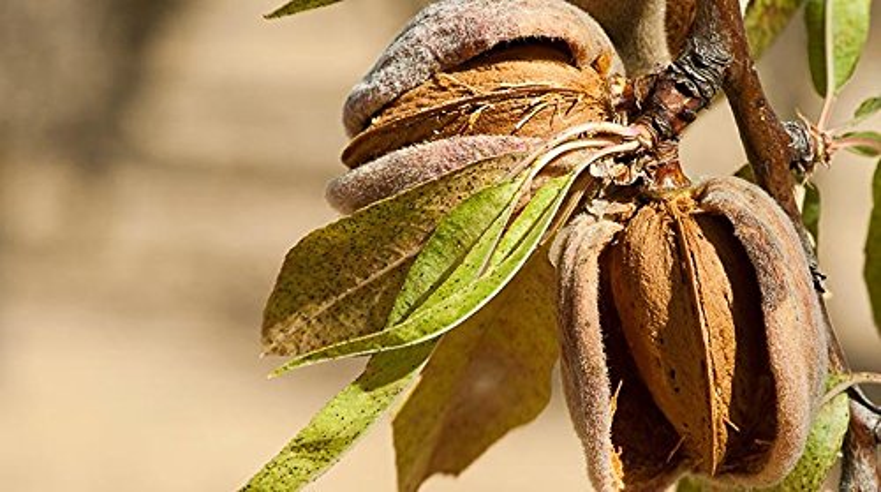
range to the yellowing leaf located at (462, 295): 296 millimeters.
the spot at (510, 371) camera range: 368 millimeters.
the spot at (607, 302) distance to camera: 319 millimeters.
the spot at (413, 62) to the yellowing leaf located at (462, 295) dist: 41 millimeters.
